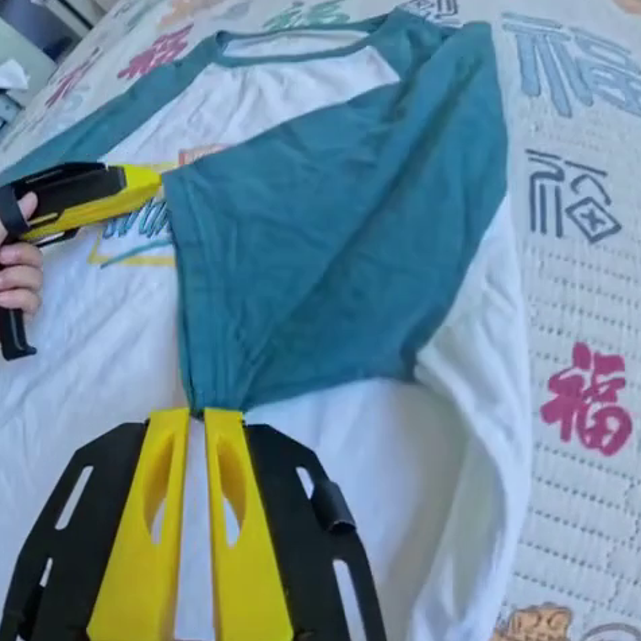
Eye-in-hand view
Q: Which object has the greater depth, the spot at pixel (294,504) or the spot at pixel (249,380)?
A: The spot at pixel (249,380).
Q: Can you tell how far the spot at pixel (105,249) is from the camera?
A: About 10.9 inches.
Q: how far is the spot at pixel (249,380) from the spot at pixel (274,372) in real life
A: About 0.5 inches.
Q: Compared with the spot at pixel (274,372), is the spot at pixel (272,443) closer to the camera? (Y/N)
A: Y.
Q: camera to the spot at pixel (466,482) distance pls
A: About 5.7 inches.
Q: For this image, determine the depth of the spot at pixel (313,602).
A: About 2.2 inches.
